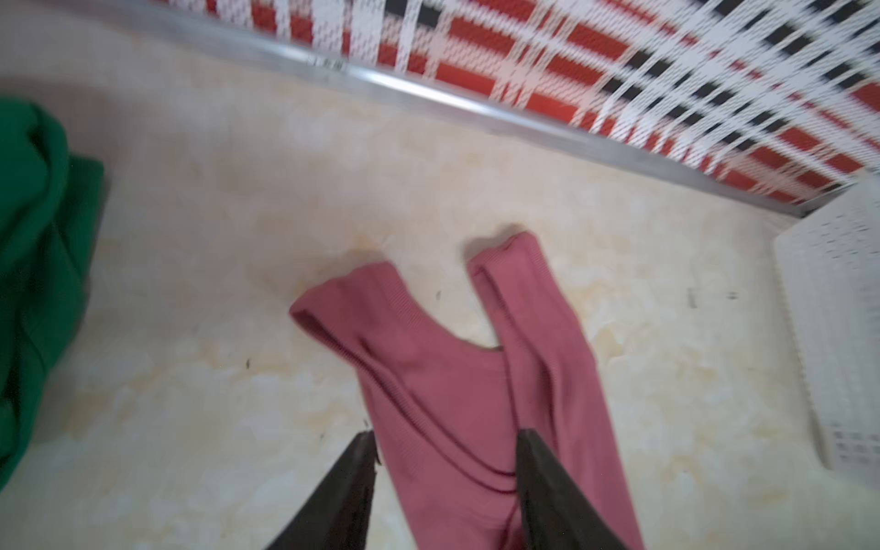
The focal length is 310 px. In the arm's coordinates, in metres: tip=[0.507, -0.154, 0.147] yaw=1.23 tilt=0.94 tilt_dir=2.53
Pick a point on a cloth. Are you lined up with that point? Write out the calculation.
Cloth: pixel (442, 381)
Going straight down, the gripper lands at: (376, 437)
Offset right in the image ≈ 0.043 m
Offset up in the image ≈ 0.033 m
Image right, in the arm's axes = (cos(yaw), sin(yaw)) = (cos(1.23), sin(1.23)) = (0.334, 0.942)
Image up, in the arm's axes = (-sin(yaw), cos(yaw)) = (-0.942, 0.334)
Move = offset right × image right + offset up × image up = 0.043 × (0.334, 0.942) + 0.033 × (-0.942, 0.334) = (-0.017, 0.052) m
New position = tip + move = (0.507, -0.154) + (-0.017, 0.052) = (0.490, -0.102) m
Length of the move = √((-0.017)² + 0.052²) = 0.055 m
Lined up (within 0.02 m)? 0.055 ≥ 0.02, so no
